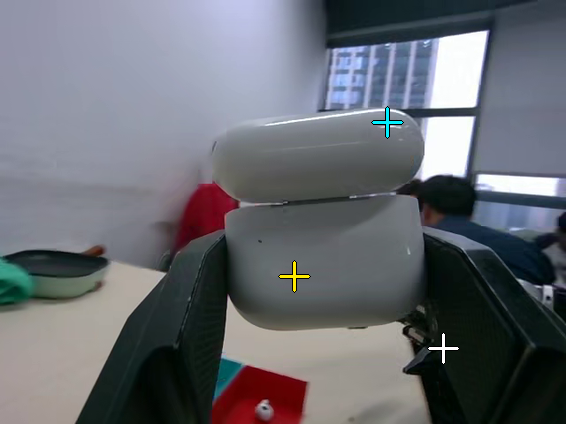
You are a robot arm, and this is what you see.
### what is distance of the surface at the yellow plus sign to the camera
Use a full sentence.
The scene depth at the surface at the yellow plus sign is 85 millimetres.

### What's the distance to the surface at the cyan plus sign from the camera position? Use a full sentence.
Seen from the camera, the surface at the cyan plus sign lies at a depth of 80 millimetres.

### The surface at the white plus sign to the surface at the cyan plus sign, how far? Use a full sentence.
A straight line from the surface at the white plus sign to the surface at the cyan plus sign would be 54 millimetres long.

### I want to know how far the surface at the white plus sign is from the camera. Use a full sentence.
The distance between the lens and the surface at the white plus sign is 80 millimetres.

